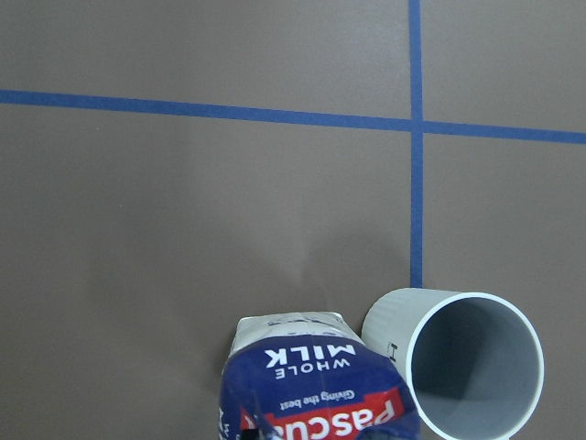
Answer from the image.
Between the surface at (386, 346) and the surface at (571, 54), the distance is three hundred nine millimetres.
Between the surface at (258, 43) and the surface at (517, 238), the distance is two hundred sixty-one millimetres.
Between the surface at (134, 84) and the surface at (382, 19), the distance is two hundred four millimetres.
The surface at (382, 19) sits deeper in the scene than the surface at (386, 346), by eighty-four millimetres.
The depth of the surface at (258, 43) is three hundred thirty-two millimetres.
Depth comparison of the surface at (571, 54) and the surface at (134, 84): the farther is the surface at (571, 54).
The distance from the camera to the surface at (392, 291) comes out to three hundred twenty-three millimetres.
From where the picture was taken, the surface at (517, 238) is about three hundred forty-nine millimetres away.
